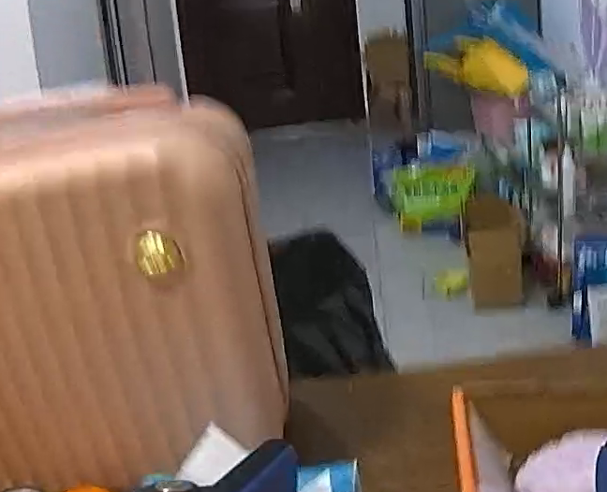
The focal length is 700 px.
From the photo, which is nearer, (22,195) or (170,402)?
(22,195)

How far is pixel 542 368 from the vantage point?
1.704 feet

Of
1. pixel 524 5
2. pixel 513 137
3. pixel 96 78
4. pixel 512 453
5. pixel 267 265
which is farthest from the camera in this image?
pixel 96 78

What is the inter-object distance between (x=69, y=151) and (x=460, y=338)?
1735 mm

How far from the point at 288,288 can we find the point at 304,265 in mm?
46

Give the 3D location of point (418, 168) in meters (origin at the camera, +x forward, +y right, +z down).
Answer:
(2.705, 0.443, -0.303)

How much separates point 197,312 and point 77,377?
8.7 centimetres

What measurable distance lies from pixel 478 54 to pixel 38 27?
1637mm

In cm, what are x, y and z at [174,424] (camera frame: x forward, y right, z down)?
(40.4, -7.9, 10.4)

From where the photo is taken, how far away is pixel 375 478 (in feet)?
1.43

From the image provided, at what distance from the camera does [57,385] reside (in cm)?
39.5

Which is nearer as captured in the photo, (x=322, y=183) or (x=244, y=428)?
(x=244, y=428)

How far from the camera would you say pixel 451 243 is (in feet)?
8.46

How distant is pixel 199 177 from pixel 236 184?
0.126 feet

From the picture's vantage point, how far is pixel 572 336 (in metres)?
1.85

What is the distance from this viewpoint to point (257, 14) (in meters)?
4.37

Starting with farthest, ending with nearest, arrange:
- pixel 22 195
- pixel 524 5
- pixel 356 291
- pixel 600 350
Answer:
pixel 524 5, pixel 356 291, pixel 600 350, pixel 22 195

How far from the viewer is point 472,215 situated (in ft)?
7.12

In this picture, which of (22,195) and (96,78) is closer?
(22,195)

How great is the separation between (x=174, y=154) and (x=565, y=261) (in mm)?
1776

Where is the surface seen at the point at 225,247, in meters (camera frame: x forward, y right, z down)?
(0.378, -0.042, 0.001)

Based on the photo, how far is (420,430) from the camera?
0.48m

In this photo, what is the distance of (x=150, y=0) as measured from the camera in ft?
12.98
